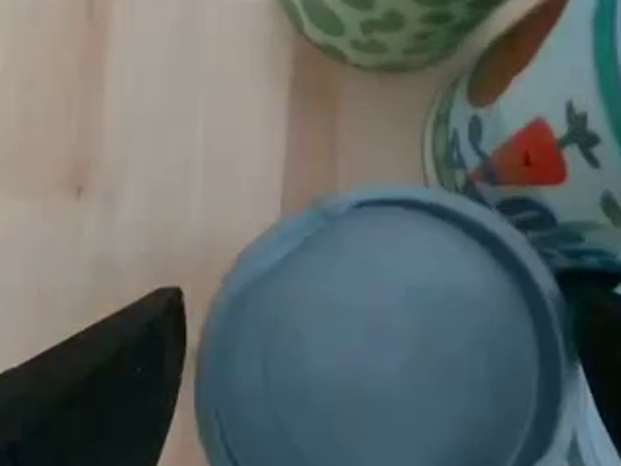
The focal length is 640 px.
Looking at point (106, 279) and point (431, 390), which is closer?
point (431, 390)

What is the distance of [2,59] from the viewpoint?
14.9 cm

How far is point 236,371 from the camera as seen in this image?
107mm

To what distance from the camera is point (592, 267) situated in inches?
4.89

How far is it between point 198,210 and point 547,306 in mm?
83

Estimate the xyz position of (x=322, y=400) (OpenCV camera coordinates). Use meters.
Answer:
(0.002, 0.028, 0.109)

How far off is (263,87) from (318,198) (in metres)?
0.031

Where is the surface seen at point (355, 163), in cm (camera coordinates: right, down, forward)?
(1.2, -1.8, 16.0)

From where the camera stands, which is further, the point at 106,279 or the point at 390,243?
the point at 106,279

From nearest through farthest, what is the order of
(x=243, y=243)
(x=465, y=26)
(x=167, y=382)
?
(x=167, y=382)
(x=465, y=26)
(x=243, y=243)

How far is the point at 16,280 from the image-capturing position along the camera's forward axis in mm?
146

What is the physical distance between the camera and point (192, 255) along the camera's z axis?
0.501ft

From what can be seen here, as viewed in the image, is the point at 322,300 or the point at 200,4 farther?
the point at 200,4

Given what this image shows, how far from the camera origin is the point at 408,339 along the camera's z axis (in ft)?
0.369

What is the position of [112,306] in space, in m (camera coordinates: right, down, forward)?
(-0.046, 0.017, 0.149)

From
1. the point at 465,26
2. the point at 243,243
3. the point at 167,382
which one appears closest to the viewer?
the point at 167,382

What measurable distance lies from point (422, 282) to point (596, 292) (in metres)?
0.029

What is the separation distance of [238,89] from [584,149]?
0.090 m

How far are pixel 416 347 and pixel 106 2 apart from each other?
0.364 feet

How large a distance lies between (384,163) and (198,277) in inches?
2.14

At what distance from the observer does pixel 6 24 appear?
15.0 cm

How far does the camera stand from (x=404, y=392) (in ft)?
0.365

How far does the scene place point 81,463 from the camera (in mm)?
72
